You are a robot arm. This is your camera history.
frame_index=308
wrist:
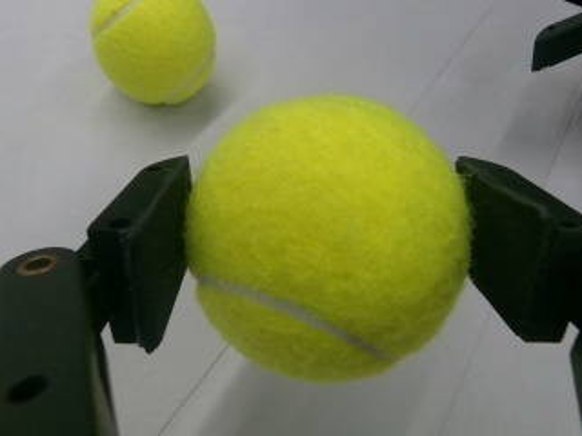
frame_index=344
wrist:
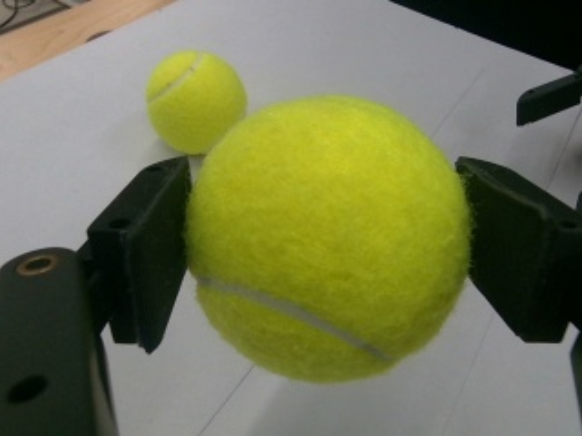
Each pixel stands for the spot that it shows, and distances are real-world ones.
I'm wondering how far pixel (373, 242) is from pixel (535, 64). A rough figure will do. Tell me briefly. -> Somewhere around 42 cm.
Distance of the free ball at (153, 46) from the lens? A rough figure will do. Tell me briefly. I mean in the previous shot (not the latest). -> Maybe 19 cm.
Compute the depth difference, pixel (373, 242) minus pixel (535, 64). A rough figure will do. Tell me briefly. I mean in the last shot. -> Looks like -31 cm.
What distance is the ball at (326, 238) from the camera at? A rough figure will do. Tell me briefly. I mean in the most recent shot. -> The ball at (326, 238) sits about 8 cm away.
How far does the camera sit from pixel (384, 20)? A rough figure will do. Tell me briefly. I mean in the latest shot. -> I'd say 42 cm.
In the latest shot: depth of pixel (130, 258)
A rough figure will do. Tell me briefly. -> Maybe 7 cm.
